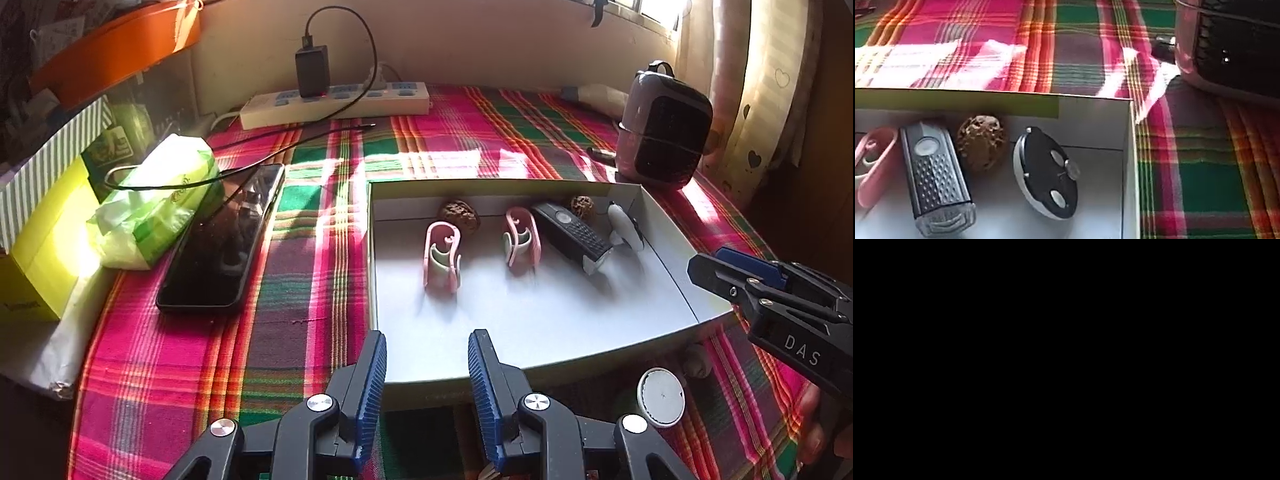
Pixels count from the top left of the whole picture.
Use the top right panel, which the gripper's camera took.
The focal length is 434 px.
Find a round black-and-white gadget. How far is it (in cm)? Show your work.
Position in the image: (1045, 174)
Edges: (1020, 136), (1072, 216)
Size in the image = sqrt((1072 - 1020)^2 + (216 - 136)^2) = 95 px
Physical size: about 4.3 cm
Distance = focal length * physical size / size in the image = 434 * 4.3 / 95 = 19.6 cm
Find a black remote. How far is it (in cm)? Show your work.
Position in the image: (935, 178)
Edges: (908, 183), (962, 173)
Size in the image = sqrt((962 - 908)^2 + (183 - 173)^2) = 55 px
Physical size: about 2.6 cm
Distance = focal length * physical size / size in the image = 434 * 2.6 / 55 = 20.5 cm
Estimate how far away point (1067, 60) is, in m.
0.307
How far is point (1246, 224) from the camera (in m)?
0.194
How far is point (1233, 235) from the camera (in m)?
0.190
